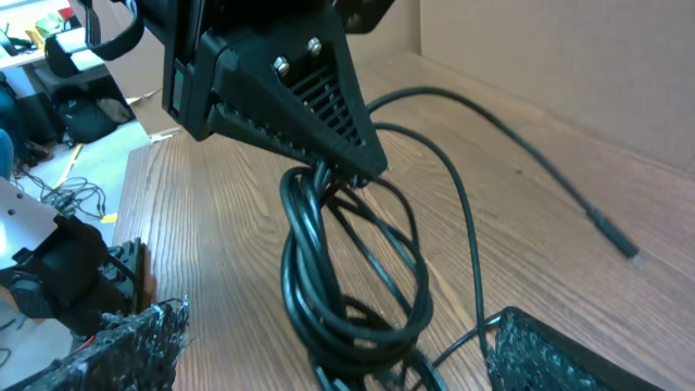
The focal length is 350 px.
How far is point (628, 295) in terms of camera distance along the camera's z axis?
36.4cm

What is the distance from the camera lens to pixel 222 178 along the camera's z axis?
68.0 centimetres

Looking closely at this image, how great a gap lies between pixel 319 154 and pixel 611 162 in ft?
1.800

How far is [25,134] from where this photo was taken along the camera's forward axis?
10.249 ft

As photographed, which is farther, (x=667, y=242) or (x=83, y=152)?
(x=83, y=152)

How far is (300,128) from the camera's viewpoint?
0.464 ft

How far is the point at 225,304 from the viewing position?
45.0cm

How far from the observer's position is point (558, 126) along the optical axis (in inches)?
23.94

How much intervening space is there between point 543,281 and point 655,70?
0.337 metres

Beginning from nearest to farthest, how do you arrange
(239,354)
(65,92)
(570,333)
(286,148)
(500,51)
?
1. (286,148)
2. (570,333)
3. (239,354)
4. (500,51)
5. (65,92)

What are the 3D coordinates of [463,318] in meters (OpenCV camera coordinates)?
(0.128, 0.135, 0.378)

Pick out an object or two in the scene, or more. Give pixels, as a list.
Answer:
- coil (348, 284)

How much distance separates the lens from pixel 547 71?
62.2cm

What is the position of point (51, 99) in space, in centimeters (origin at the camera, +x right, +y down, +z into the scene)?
(-264.7, -85.2, 315.4)

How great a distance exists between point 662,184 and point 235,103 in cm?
57.5

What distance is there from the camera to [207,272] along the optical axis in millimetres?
499

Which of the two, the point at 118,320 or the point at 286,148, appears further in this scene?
the point at 118,320

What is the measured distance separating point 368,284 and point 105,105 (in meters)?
3.848
